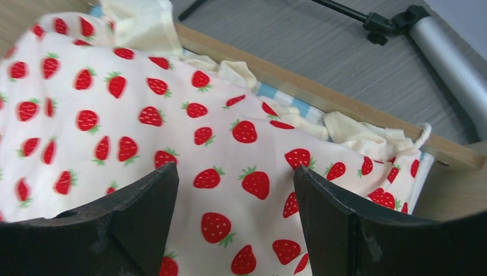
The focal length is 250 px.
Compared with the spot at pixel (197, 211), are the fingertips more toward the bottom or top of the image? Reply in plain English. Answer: The fingertips are nearer the top of the image than the spot at pixel (197, 211).
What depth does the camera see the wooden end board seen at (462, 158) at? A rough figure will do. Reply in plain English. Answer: In this image, the depth of the wooden end board is roughly 212 millimeters.
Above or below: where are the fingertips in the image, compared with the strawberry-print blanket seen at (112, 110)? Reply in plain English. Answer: The fingertips appear below the strawberry-print blanket seen at (112, 110) in the image.
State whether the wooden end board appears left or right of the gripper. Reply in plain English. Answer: With respect to the fingers, the wooden end board is located on the right.
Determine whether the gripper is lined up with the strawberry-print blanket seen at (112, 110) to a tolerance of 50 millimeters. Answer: no
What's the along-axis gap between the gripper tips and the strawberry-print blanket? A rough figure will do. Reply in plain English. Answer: To be level with the strawberry-print blanket, the gripper must still advance 47 millimeters.
